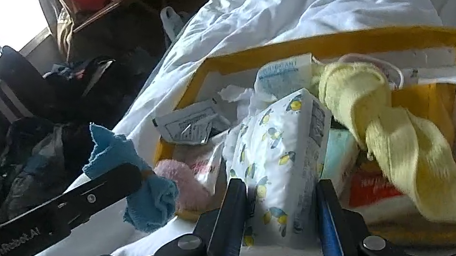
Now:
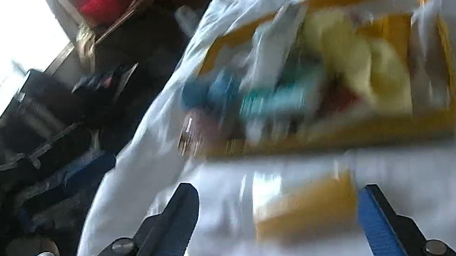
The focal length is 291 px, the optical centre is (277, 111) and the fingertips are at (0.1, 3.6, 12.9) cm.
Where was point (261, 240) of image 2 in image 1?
out of view
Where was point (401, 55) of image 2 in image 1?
[449, 141]
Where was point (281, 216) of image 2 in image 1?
out of view
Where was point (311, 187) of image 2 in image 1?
out of view
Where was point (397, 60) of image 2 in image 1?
[448, 151]
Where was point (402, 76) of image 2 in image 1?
[454, 172]
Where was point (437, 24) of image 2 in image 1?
out of view
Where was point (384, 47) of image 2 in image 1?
[434, 132]
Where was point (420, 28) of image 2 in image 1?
out of view
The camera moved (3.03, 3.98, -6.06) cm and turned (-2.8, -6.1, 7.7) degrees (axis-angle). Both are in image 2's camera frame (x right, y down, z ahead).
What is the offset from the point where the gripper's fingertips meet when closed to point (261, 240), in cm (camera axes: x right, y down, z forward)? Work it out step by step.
Match in image 1: out of view, so can't triangulate
Estimated depth: about 20.6 cm
Right of the camera: about -1.3 cm
Down from the camera: about 9.8 cm
From the fingertips = (right, down, depth) - fingertips = (-1.3, 9.8, 20.6) - (0.1, 3.6, 12.9) = (-1.4, 6.2, 7.7) cm
Would the fingertips close on that exact spot? no
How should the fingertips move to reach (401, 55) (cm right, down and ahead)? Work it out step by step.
Match in image 1: (449, 141)
Lens distortion: too large to triangulate
Estimated depth: about 21.2 cm
Right of the camera: about 9.8 cm
Down from the camera: about -4.4 cm
From the fingertips = (right, down, depth) - fingertips = (9.8, -4.4, 21.2) - (0.1, 3.6, 12.9) = (9.7, -8.0, 8.3) cm
Would the fingertips close on that exact spot? no
